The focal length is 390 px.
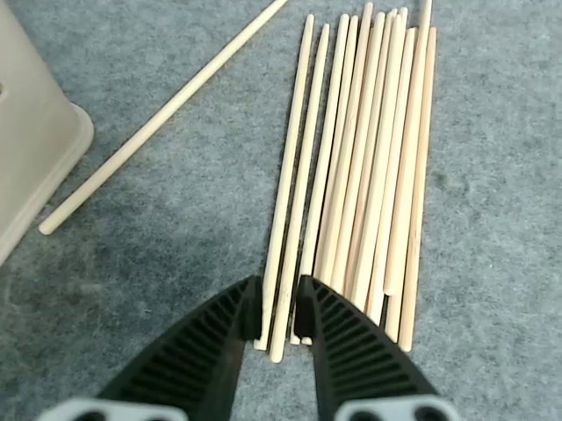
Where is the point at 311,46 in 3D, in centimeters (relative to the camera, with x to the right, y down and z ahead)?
(1.2, -9.4, 22.8)

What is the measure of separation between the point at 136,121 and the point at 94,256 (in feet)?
0.230

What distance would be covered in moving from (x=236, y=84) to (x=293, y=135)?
0.145 ft

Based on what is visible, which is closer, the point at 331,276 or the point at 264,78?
the point at 331,276

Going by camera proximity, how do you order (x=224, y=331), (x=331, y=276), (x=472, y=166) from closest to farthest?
1. (x=224, y=331)
2. (x=331, y=276)
3. (x=472, y=166)

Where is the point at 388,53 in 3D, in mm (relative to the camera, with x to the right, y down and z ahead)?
(55, -90, 226)

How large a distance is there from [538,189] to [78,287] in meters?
0.228

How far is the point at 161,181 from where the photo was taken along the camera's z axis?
0.618 ft

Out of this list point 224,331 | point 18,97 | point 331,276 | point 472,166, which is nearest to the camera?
point 224,331

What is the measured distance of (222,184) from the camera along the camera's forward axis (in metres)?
0.191

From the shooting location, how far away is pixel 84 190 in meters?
0.179

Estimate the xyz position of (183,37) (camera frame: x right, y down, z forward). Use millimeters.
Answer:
(-60, -97, 221)

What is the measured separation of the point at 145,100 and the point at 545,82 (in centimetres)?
23.0

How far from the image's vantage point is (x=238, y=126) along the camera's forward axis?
0.204 m

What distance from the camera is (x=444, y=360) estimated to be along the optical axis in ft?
0.565

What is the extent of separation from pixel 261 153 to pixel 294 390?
0.110 meters

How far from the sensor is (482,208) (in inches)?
7.92

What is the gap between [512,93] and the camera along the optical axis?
0.757 ft

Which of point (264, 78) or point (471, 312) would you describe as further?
point (264, 78)

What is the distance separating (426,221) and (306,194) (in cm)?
6.1

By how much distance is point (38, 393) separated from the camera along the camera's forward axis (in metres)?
0.152

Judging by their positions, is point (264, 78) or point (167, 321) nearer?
point (167, 321)

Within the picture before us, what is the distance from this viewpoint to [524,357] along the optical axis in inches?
6.93
